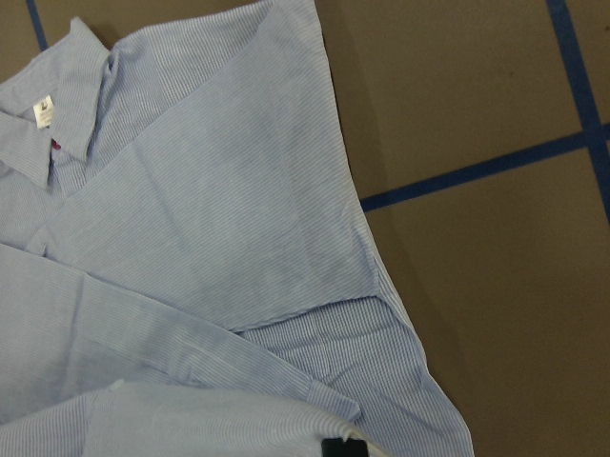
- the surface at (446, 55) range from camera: 11 in.
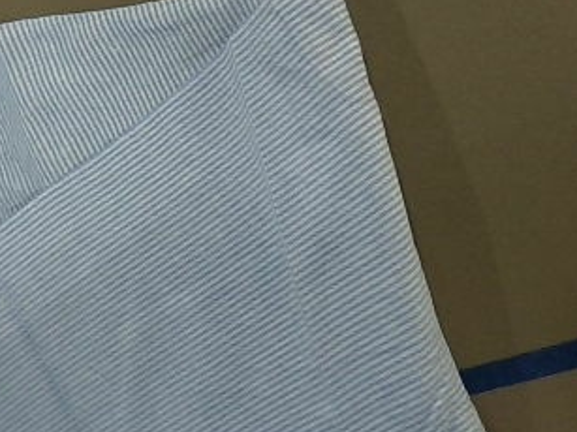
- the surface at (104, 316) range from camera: 14 in.
